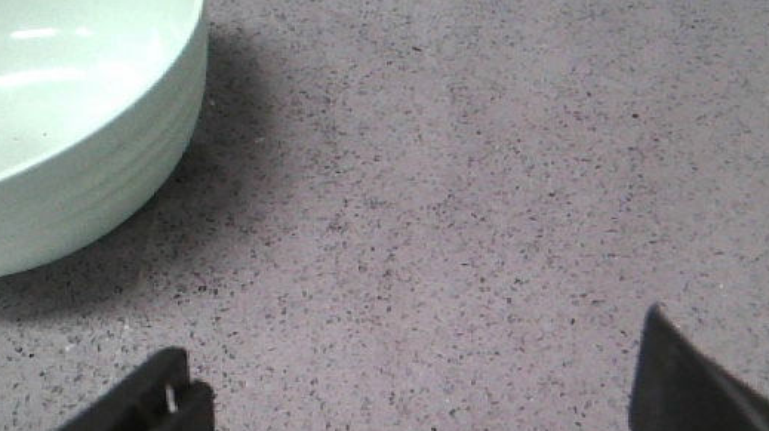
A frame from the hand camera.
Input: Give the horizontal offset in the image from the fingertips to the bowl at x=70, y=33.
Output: 17.5 cm to the left.
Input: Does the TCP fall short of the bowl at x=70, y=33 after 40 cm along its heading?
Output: Nope.
